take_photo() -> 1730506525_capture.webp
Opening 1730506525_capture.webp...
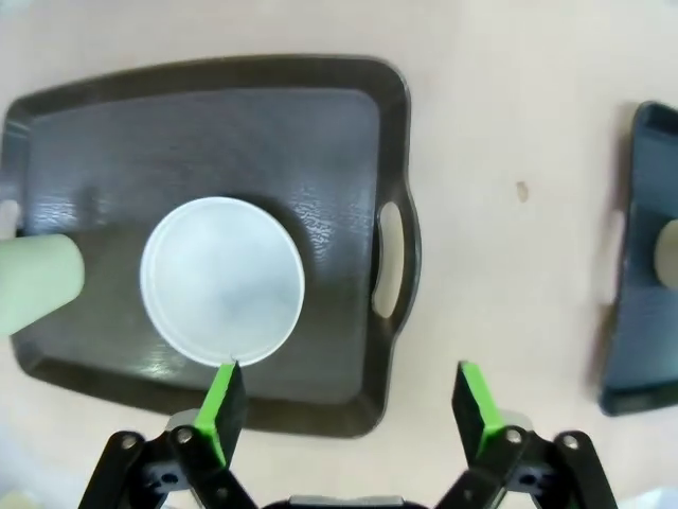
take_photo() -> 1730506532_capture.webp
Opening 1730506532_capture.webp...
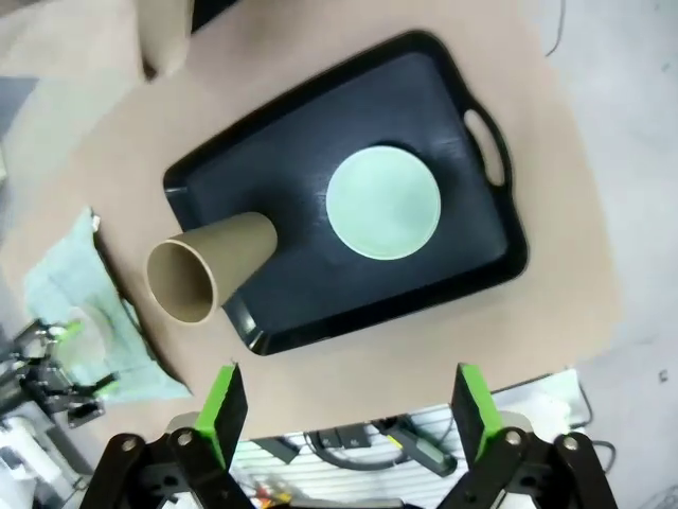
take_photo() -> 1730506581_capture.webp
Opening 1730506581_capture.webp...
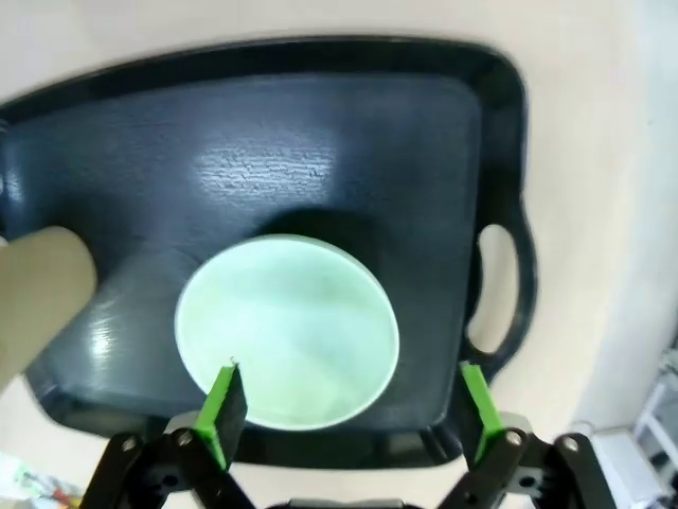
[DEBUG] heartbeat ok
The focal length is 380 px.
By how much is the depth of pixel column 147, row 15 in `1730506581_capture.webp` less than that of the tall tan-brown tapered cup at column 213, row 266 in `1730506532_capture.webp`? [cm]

14.8 cm

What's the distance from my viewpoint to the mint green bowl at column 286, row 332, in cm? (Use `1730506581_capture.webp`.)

19.5 cm

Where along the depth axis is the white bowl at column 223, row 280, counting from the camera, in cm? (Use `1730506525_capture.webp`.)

27.9 cm

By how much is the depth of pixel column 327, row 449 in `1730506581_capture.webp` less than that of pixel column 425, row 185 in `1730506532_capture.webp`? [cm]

9.4 cm

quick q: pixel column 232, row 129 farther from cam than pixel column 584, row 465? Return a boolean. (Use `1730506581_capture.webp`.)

true

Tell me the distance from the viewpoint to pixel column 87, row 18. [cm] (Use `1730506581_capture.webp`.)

17.2 cm

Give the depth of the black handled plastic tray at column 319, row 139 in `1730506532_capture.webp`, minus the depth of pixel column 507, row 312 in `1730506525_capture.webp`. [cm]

12.7 cm

